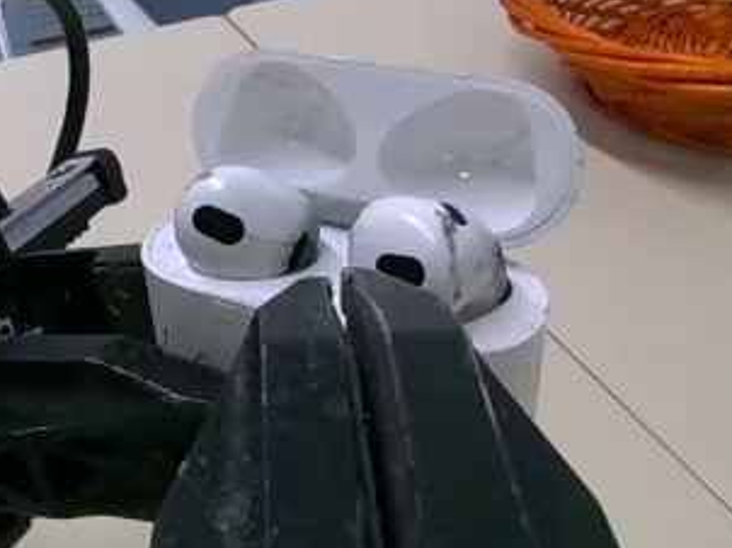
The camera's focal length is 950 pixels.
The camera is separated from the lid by 140 millimeters.
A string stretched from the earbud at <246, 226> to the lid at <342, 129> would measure 23 millimeters.
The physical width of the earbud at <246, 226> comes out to 20 millimeters.
